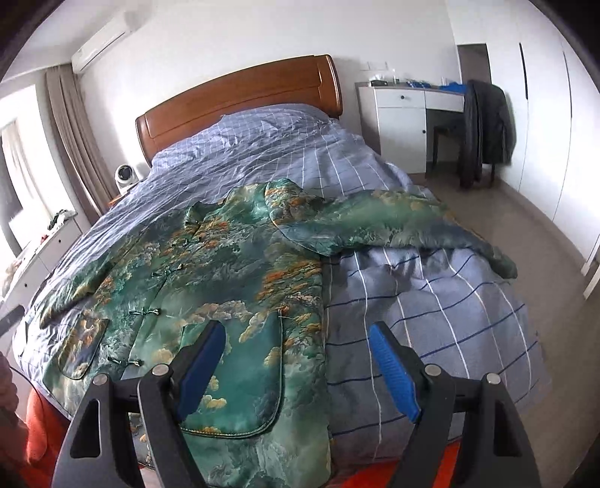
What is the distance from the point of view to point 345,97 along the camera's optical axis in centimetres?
169.1

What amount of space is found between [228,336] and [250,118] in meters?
1.64

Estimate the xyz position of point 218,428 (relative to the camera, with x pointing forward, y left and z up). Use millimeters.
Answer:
(165, 72, -157)

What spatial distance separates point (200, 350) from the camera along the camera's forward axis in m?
0.08

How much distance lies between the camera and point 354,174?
583mm

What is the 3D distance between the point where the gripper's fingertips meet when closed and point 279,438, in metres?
0.11

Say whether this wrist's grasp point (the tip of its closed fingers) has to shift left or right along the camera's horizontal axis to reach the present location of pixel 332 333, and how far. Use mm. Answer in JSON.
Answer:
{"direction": "right", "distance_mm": 43}

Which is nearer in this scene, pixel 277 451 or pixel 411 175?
pixel 277 451

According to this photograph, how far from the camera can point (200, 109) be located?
155.3 cm

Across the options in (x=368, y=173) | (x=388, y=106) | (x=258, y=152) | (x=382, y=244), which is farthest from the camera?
(x=388, y=106)

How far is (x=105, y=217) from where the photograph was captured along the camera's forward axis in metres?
0.92

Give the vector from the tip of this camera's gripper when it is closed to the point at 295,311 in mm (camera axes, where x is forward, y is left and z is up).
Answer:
(132, 1, -22)

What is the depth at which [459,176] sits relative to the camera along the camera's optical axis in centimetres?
154.7

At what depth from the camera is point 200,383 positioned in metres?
0.08

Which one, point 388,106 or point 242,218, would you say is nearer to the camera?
point 242,218

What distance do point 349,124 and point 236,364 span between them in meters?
2.23

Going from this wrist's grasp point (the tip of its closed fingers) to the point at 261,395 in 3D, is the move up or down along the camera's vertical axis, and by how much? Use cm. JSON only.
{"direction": "down", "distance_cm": 8.5}

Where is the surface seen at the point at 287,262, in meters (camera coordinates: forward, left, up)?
(0.347, 0.012, -0.004)

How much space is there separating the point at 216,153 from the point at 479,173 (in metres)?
2.03

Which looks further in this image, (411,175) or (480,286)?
(411,175)

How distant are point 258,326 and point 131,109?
101.39 inches

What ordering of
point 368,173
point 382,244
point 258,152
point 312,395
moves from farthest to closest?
point 258,152 → point 368,173 → point 382,244 → point 312,395

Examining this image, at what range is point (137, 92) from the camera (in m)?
1.40

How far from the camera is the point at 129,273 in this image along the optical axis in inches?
16.65

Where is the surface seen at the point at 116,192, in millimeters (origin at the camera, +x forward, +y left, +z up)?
(2003, 2081, 787)

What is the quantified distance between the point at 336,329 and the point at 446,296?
0.493 ft

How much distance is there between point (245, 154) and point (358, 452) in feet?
4.10
